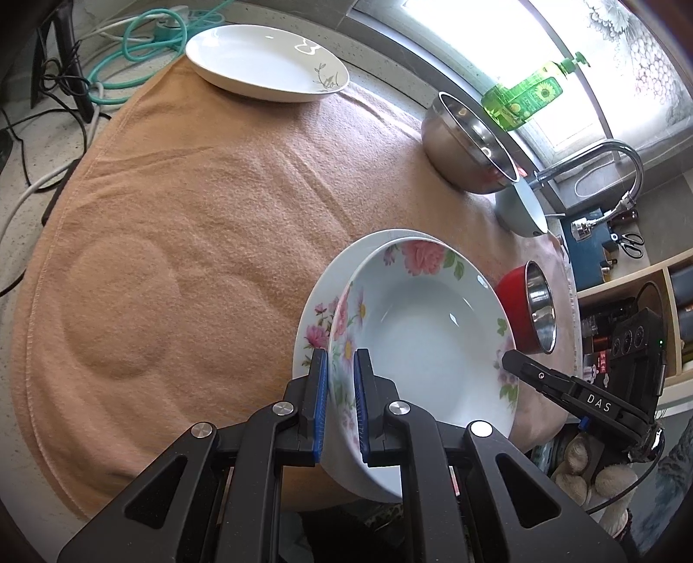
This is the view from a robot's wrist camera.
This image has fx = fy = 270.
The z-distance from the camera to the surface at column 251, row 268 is 6.2 inches.
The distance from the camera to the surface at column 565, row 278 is 19.4 inches.
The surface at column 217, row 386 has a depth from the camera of 5.2 inches.
